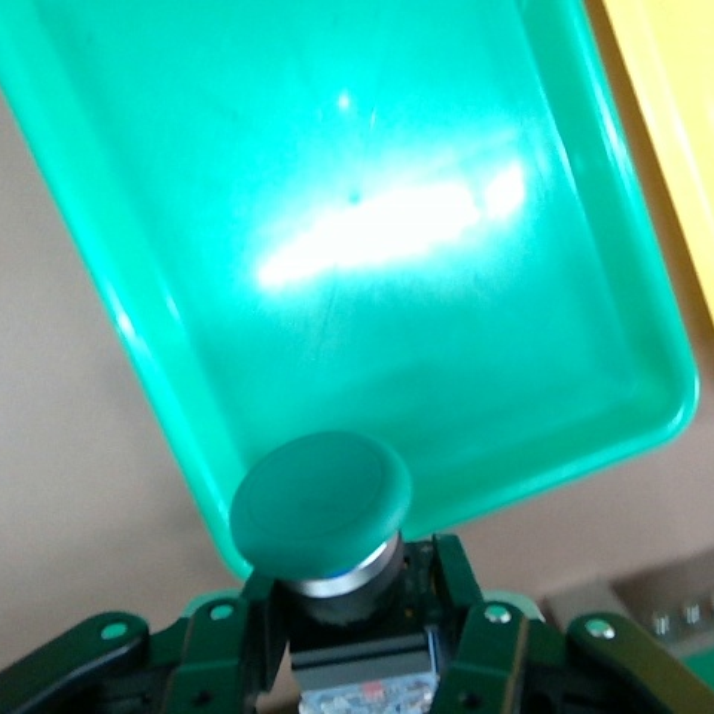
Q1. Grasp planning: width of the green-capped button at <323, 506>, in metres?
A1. 0.039

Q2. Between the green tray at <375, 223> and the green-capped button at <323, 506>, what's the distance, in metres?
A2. 0.189

